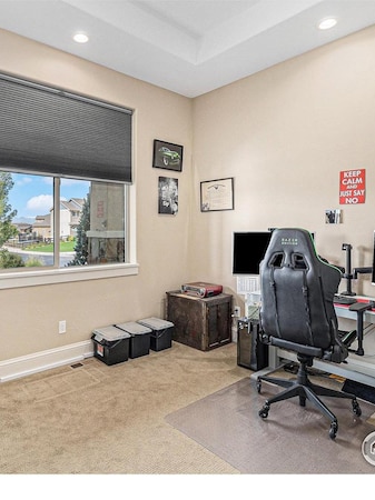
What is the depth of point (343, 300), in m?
2.541
